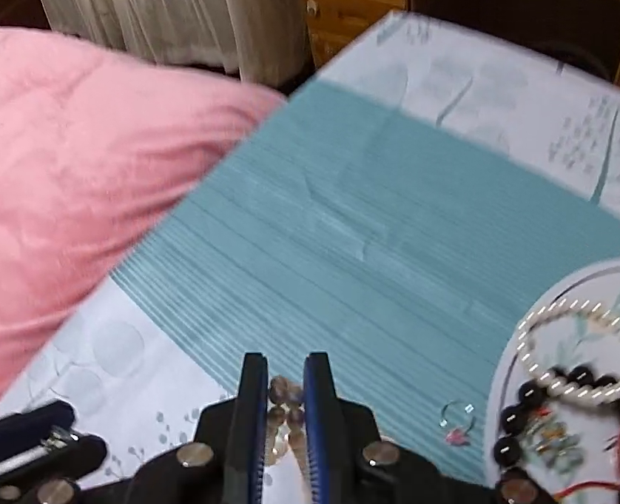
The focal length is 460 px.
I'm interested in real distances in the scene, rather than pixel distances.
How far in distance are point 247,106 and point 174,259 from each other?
1.102 ft

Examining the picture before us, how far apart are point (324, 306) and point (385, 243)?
0.054 meters

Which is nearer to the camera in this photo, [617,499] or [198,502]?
[198,502]

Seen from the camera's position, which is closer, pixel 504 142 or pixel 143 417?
pixel 143 417

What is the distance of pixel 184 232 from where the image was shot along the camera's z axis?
29.6 centimetres

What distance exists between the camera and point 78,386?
9.59 inches

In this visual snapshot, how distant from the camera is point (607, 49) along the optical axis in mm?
700

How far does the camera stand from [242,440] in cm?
8.5

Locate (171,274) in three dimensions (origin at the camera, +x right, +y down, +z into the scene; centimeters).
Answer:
(-8.8, 1.4, 27.9)

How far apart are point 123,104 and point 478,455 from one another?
24.99 inches

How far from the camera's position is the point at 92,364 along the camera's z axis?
0.823 ft

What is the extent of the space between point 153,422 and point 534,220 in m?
0.254

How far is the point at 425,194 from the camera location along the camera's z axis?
28.2cm

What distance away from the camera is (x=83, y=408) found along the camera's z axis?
0.235 meters

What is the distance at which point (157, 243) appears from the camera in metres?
0.295

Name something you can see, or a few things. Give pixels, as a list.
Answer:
- white pearl bracelet (578, 338)
- black bead bracelet (571, 449)

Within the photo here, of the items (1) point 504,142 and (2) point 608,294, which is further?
(1) point 504,142

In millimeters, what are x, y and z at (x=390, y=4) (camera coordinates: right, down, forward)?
(196, -582, 943)
